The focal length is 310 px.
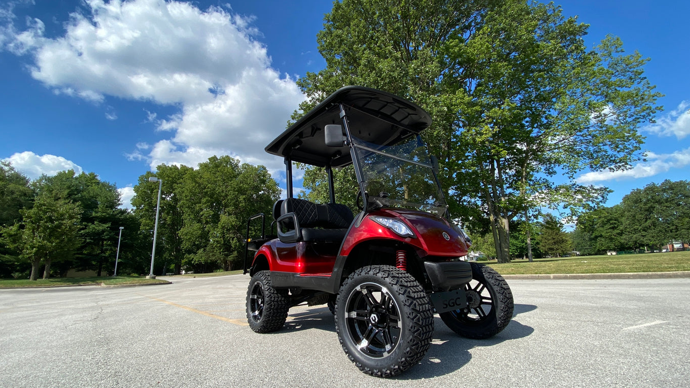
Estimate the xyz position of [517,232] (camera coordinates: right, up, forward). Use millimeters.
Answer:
(13003, -2929, 23304)

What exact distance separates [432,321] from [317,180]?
1421 centimetres

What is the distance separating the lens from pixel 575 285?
7.49 m

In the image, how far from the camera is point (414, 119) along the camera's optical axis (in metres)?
3.72

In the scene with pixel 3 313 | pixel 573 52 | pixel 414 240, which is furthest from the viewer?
pixel 573 52

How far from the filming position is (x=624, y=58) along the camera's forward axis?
19.0 meters

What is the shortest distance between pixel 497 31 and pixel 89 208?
48.6 meters

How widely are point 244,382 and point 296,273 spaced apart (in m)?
1.30

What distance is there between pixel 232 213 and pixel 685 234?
7989cm

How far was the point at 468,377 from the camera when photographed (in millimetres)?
2068

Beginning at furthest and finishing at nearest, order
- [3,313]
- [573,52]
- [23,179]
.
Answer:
[23,179] > [573,52] > [3,313]

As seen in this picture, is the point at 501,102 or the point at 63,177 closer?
the point at 501,102

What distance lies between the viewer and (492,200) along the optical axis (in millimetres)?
20390

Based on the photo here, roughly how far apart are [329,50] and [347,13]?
94.9 inches

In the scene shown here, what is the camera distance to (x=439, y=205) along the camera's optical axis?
3454 millimetres

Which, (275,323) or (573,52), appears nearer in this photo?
(275,323)

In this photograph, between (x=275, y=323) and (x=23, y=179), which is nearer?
(x=275, y=323)

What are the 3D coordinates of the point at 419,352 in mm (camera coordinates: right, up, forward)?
(505, -1075, 2071)

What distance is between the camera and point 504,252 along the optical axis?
20.1 m

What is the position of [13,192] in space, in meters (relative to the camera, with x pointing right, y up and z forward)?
(-32.21, 0.13, 29.36)

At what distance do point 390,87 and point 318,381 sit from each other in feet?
50.7

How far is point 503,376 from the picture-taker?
6.72 feet

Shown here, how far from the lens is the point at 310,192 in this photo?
16.7 metres
